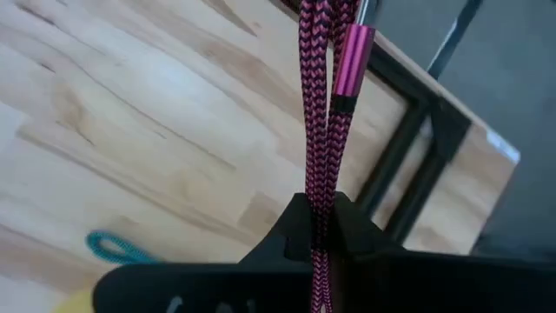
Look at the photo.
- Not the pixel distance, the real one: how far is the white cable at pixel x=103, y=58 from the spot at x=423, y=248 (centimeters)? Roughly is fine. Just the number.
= not in the image
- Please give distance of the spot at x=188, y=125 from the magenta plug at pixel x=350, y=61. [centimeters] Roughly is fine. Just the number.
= 24
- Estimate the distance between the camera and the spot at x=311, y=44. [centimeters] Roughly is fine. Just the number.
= 8
